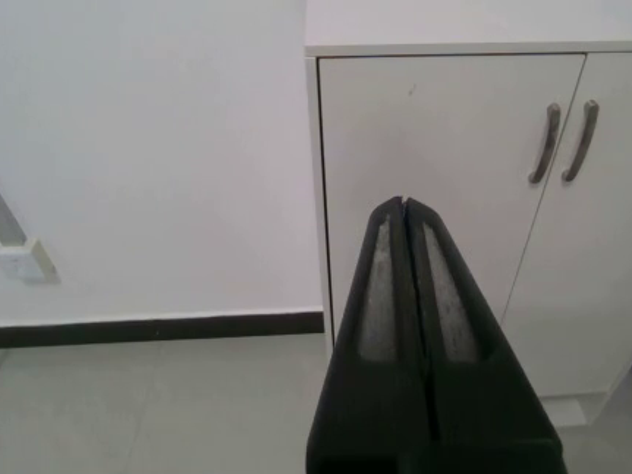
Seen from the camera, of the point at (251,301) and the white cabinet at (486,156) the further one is the point at (251,301).
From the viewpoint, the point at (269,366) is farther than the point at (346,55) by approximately 650 mm.
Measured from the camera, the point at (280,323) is 1082 mm away.
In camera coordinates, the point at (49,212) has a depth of 883 mm.
